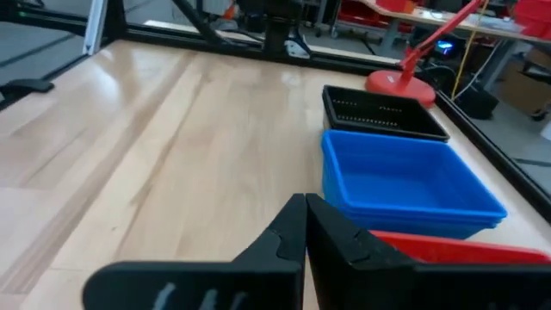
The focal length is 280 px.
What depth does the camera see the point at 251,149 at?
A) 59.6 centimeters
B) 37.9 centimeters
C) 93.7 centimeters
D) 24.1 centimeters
B) 37.9 centimeters
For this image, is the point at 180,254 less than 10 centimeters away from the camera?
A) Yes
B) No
B) No
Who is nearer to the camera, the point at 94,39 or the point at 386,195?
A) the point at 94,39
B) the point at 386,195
B) the point at 386,195
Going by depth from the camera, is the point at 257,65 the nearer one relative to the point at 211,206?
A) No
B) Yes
A) No
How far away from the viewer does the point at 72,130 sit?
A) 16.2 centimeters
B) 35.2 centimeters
B) 35.2 centimeters
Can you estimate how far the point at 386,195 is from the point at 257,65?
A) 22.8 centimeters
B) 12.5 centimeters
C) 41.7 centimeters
C) 41.7 centimeters
